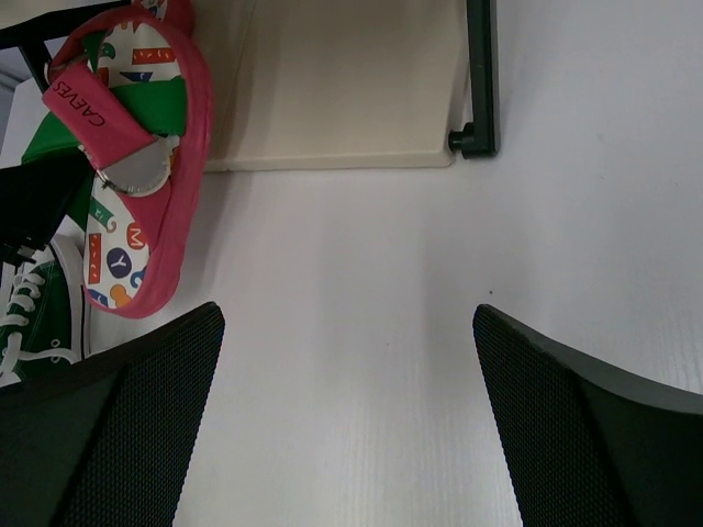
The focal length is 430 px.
**Choose whichever is farther from the gripper's fingertips, the pink flip-flop at (x=147, y=187) or the green sneaker at (x=45, y=321).
[A] the green sneaker [B] the pink flip-flop**
A

**Imagine the robot picked up the green sneaker at (x=45, y=321) and placed it at the black metal shelf post at (x=479, y=137). Would it have moved the object closer to the camera or farther from the camera?
[A] farther [B] closer**
B

**Relative to the black metal shelf post at (x=479, y=137), tell me if the green sneaker at (x=45, y=321) is right or left in the image.
[A] right [B] left**
B

**Considering only the image's vertical axis, to reach the green sneaker at (x=45, y=321), which way does the black metal shelf post at (x=479, y=137) need to move?
[A] up [B] down**
B

